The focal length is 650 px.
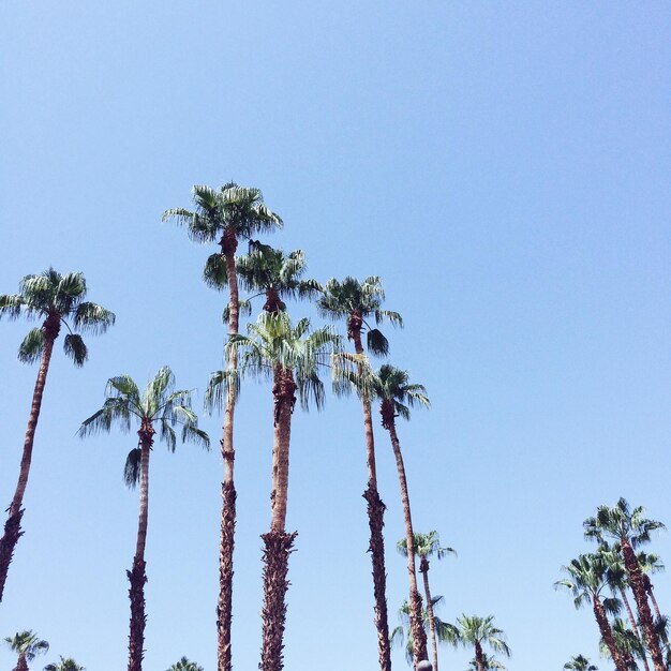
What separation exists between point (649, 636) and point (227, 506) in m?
29.1

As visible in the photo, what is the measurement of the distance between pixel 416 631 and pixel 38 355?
65.3 feet

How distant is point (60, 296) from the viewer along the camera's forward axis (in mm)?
28312

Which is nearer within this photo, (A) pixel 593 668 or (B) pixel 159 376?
(B) pixel 159 376

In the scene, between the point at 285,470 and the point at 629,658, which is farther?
the point at 629,658

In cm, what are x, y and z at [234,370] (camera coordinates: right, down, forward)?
(-303, 104, 1947)

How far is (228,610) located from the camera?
20.3m

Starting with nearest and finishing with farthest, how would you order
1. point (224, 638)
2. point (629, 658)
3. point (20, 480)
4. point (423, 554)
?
point (224, 638)
point (20, 480)
point (423, 554)
point (629, 658)

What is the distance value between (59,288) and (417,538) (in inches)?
1058

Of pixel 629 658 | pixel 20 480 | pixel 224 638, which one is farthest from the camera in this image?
pixel 629 658

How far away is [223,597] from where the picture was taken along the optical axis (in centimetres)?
2039

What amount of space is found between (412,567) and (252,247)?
51.3 feet

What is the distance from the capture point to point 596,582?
44344mm

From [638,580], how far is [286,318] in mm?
31926

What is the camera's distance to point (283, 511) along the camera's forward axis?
659 inches

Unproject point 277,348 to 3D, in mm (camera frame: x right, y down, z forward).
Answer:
(-1702, 390, 18938)

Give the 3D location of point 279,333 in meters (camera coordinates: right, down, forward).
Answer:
(-1.67, -0.05, 19.25)

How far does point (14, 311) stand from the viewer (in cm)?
2856

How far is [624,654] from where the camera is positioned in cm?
4881

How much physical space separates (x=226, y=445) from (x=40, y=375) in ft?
30.7

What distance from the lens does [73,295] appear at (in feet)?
94.0

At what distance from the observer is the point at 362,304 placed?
32.6 meters

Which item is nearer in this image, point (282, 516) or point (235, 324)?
point (282, 516)
